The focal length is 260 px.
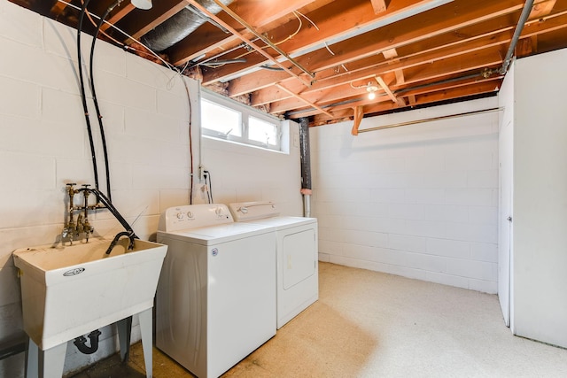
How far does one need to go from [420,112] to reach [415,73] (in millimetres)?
772

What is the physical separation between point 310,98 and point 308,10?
4.57 feet

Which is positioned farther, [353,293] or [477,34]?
[353,293]

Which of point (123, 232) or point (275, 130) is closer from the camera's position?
point (123, 232)

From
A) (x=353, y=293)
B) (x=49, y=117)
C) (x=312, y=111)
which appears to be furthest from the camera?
(x=312, y=111)

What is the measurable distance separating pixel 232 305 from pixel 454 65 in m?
2.68

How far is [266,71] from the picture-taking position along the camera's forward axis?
2.47 meters

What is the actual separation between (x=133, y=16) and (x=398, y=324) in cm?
305

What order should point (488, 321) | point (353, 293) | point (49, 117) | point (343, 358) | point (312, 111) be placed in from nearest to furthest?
1. point (49, 117)
2. point (343, 358)
3. point (488, 321)
4. point (353, 293)
5. point (312, 111)

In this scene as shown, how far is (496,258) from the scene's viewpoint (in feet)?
8.93

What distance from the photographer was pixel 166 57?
6.98 feet

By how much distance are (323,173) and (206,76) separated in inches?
84.6

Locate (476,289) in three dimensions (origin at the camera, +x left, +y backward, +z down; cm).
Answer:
(-209, -282, 109)

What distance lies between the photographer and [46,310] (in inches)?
42.0

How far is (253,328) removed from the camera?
1.82 m

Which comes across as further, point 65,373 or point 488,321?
point 488,321

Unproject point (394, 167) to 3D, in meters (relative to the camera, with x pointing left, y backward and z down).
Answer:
(-1.41, -3.31, -0.27)

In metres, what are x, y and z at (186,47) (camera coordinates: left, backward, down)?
(0.75, -2.02, -1.10)

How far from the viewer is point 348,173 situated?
3680 mm

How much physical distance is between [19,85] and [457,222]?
3.82 meters

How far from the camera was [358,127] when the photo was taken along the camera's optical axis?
3449 millimetres

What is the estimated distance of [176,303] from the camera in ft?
5.63

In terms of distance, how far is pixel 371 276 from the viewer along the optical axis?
3262 mm
